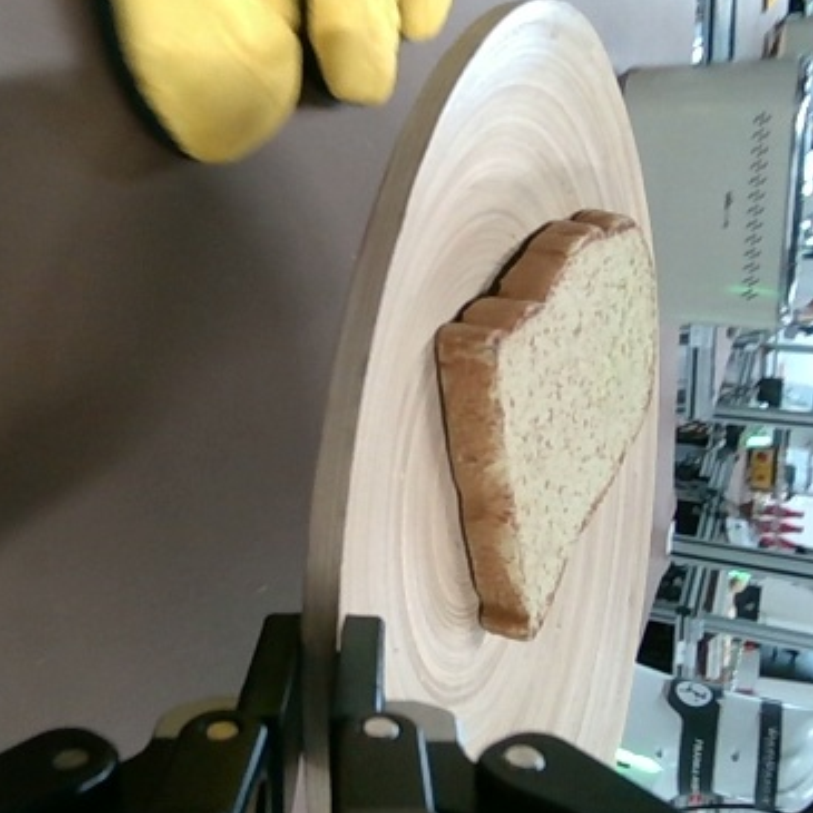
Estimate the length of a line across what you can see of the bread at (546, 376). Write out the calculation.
Real size ≈ 13.0 cm
Edge pixels: (546, 226), (546, 613)
Size in the image = 613 − 226 = 387 px
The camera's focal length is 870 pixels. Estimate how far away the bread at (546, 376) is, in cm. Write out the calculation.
Depth = focal length × real size ÷ size in the image = 870 × 13.0 ÷ 387 = 29.2 cm
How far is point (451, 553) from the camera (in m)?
0.26
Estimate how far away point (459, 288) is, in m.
0.25
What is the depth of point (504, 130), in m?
0.25
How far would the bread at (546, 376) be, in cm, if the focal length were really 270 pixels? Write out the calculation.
Depth = focal length × real size ÷ size in the image = 270 × 13.0 ÷ 387 = 9.1 cm
